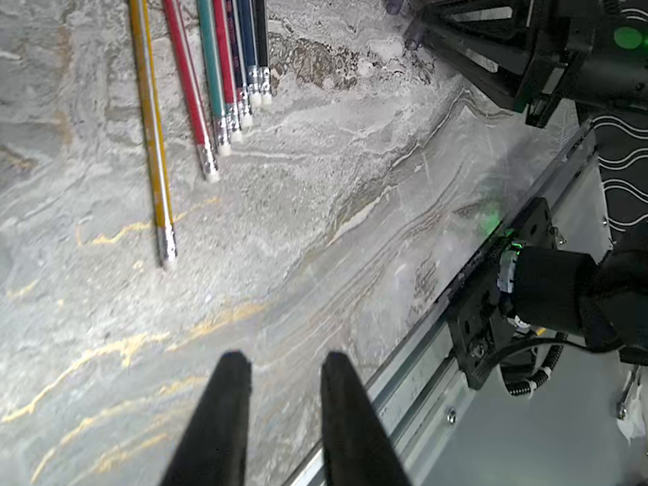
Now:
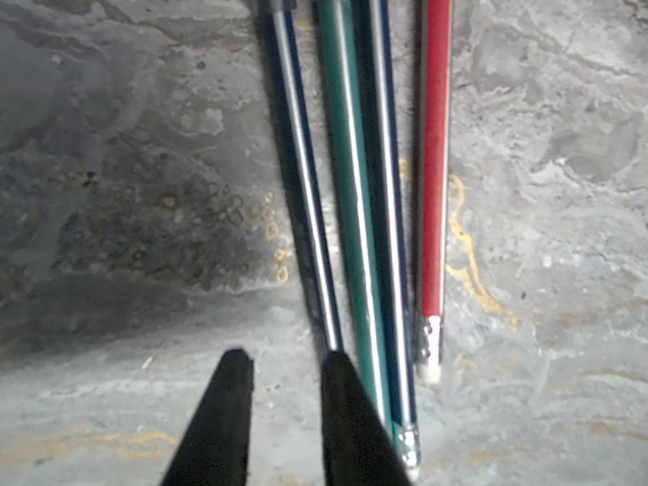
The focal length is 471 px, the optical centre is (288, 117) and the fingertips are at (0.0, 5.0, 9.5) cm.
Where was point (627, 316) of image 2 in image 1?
[83, 372]
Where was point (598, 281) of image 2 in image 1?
[36, 366]
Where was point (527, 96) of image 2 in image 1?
out of view
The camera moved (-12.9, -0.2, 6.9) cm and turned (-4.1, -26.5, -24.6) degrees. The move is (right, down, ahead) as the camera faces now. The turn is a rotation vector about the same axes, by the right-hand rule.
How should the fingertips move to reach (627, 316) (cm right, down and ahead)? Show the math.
In image 1: (83, 372)
Lens distortion: small
Without the rotation = (83, 372) rotated by (4.1, 26.5, 24.6) degrees = (242, 254)
Shift in x = 242 - 627 = -385 px
Pixels from centre = 242 - 288 = -46 px
Depth = (focal length × move right - pixels from centre × move ahead) / shift = (471 × (-12.9) - (-46) × 6.9) / (-385) = (-6075.9 - (-317.4)) / (-385) = -5758.5 / (-385) = 15.0 cm
Right of the camera ≈ 10.8 cm
Down from the camera ≈ 6.0 cm
From the fingertips = (right, down, depth) - fingertips = (10.8, 6.0, 15.0) - (0.0, 5.0, 9.5) = (10.8, 1.0, 5.5) cm
Would closing now pinch that exact spot? no
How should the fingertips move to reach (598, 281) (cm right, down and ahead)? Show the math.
In image 1: (36, 366)
Lens distortion: small
Without the rotation = (36, 366) rotated by (4.1, 26.5, 24.6) degrees = (214, 229)
Shift in x = 214 - 598 = -384 px
Pixels from centre = 214 - 288 = -74 px
Depth = (focal length × move right - pixels from centre × move ahead) / shift = (471 × (-12.9) - (-74) × 6.9) / (-384) = (-6075.9 - (-510.6)) / (-384) = -5565.3 / (-384) = 14.5 cm
Right of the camera ≈ 9.6 cm
Down from the camera ≈ 4.8 cm
From the fingertips = (right, down, depth) - fingertips = (9.6, 4.8, 14.5) - (0.0, 5.0, 9.5) = (9.6, -0.2, 5.0) cm
Would closing now pinch that exact spot? no
